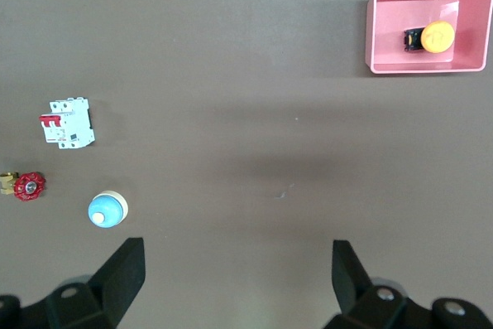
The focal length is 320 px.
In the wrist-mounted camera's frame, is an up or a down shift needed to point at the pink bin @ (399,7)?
Up
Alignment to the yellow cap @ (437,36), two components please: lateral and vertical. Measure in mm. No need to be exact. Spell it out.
Right: two hundred thirty-one millimetres, up: one hundred forty-nine millimetres
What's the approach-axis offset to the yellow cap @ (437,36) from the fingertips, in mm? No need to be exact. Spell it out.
Two hundred forty-eight millimetres
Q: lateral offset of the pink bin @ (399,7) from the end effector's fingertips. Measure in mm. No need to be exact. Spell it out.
Right: two hundred thirteen millimetres
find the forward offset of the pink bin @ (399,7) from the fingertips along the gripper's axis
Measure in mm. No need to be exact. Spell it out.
Three hundred twenty-five millimetres
